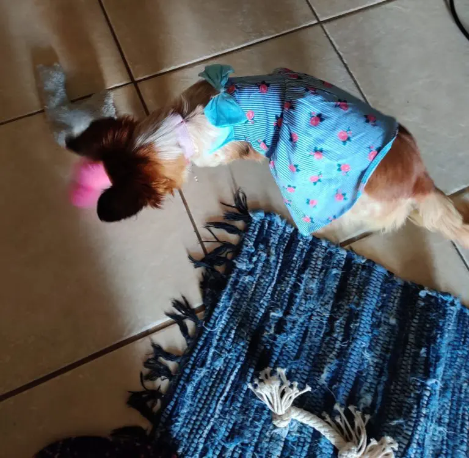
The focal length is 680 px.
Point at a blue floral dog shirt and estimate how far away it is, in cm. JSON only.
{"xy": [302, 138], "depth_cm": 94.6}
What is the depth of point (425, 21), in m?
1.284
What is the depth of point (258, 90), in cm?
97.0
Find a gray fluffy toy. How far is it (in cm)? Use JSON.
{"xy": [68, 110], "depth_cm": 116.2}
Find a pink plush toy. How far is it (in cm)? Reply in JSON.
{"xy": [88, 183], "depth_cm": 109.7}
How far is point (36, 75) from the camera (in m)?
1.200
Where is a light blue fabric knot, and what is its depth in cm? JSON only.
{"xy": [222, 101], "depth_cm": 94.7}
